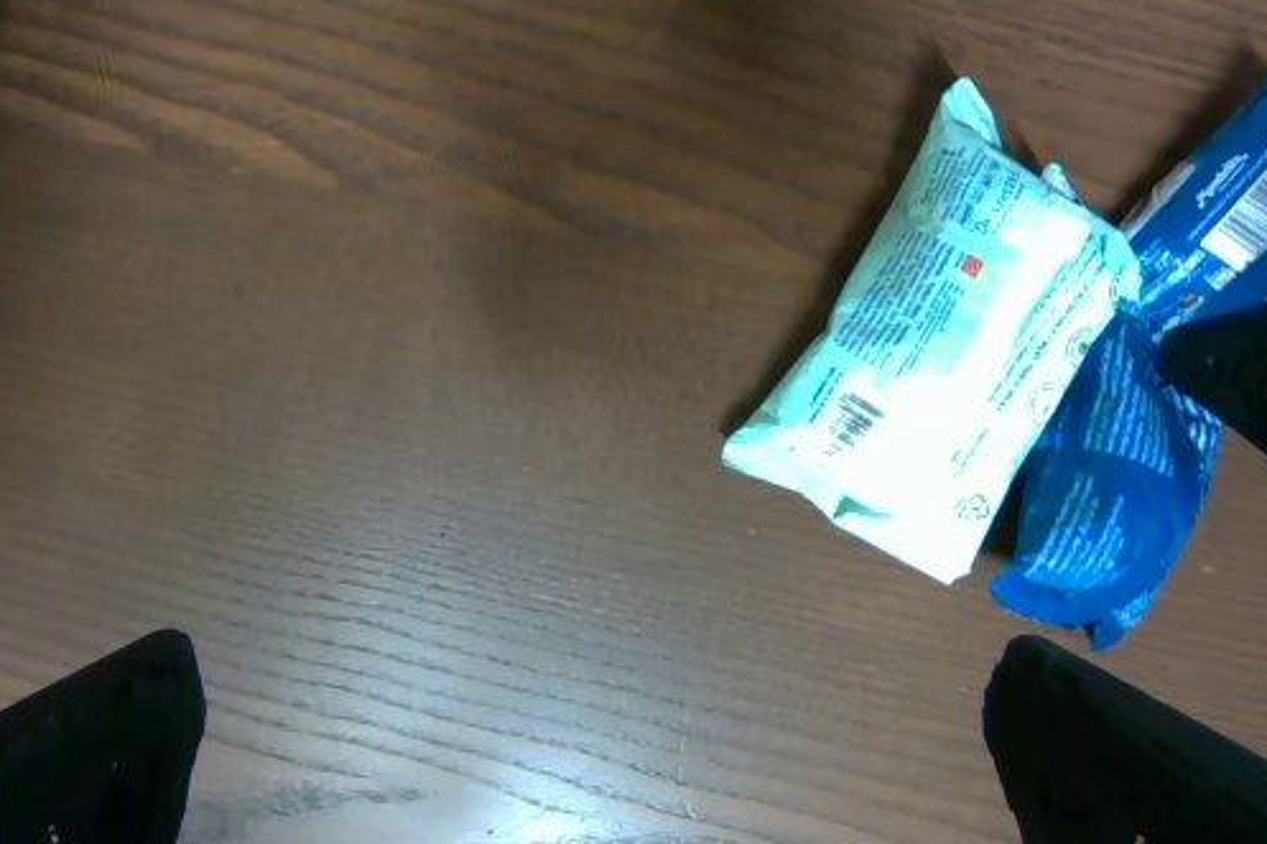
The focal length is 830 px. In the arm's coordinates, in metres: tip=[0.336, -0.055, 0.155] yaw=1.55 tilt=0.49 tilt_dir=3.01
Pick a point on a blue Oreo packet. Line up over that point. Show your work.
Blue Oreo packet: at (1237, 230)
Spot straight below the gripper: (554, 511)
Offset right in the image ~ 0.206 m
Offset up in the image ~ 0.088 m
Image right, in the arm's axes = (cos(yaw), sin(yaw)) = (cos(1.55), sin(1.55)) = (0.021, 1.000)
Image up, in the arm's axes = (-sin(yaw), cos(yaw)) = (-1.000, 0.021)
Move = offset right * image right + offset up * image up = 0.206 * (0.021, 1.000) + 0.088 * (-1.000, 0.021) = (-0.084, 0.208) m
Goal = tip + move = (0.336, -0.055) + (-0.084, 0.208) = (0.252, 0.153) m
Distance to move = sqrt((-0.084)**2 + 0.208**2) = 0.224 m
Already lined up (within 0.02 m)? 0.224 >= 0.02, so no
